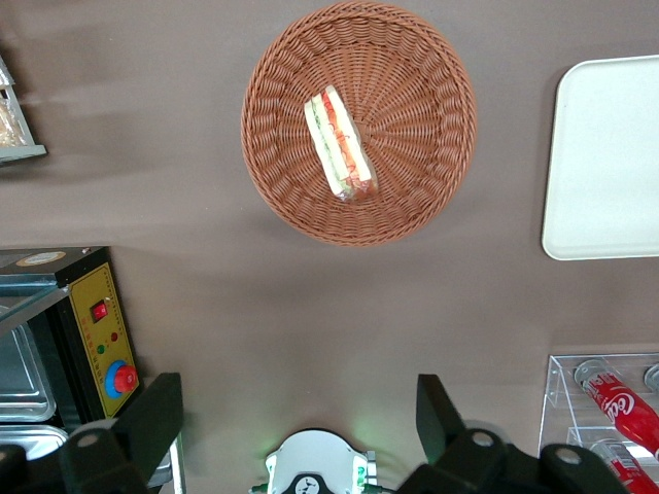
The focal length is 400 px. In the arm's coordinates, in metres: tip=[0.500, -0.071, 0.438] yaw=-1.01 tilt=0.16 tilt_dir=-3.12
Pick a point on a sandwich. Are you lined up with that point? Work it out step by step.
Sandwich: at (340, 145)
Spot straight below the gripper: (345, 200)
Offset right in the image ≈ -0.002 m
Offset up in the image ≈ 0.079 m
Image right, in the arm's axes = (cos(yaw), sin(yaw)) = (cos(-1.01), sin(-1.01)) = (0.532, -0.847)
Image up, in the arm's axes = (-sin(yaw), cos(yaw)) = (0.847, 0.532)
Move = offset right × image right + offset up × image up = -0.002 × (0.532, -0.847) + 0.079 × (0.847, 0.532) = (0.066, 0.044) m
New position = tip + move = (0.500, -0.071) + (0.066, 0.044) = (0.566, -0.027) m
Length of the move = √(0.066² + 0.044²) = 0.079 m
Lined up (within 0.02 m)? 0.079 ≥ 0.02, so no
